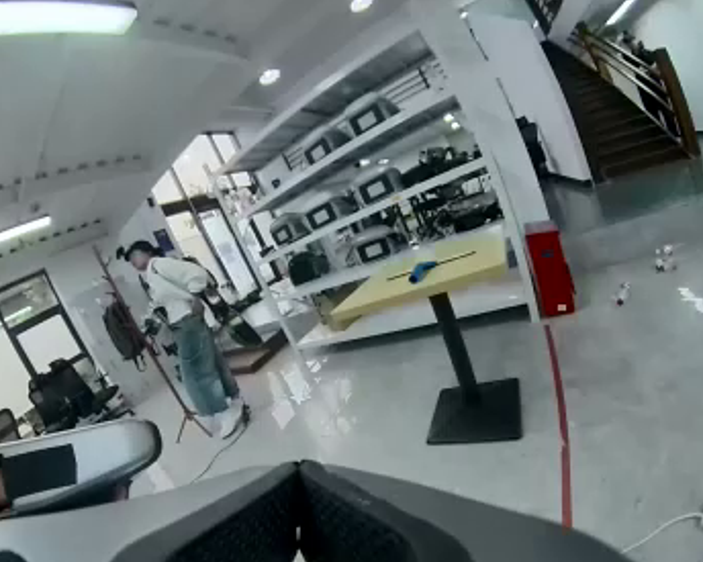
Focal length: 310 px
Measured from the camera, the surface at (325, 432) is 1.64 m away.
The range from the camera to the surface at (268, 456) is 1.60 m.
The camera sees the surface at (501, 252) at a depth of 0.92 m.
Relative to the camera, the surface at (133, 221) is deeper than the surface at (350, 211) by 2.46 m.
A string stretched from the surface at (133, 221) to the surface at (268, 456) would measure 5.20 m.
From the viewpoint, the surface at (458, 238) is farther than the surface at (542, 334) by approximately 0.35 m.
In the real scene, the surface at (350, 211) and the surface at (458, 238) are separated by 0.81 m, point to point.
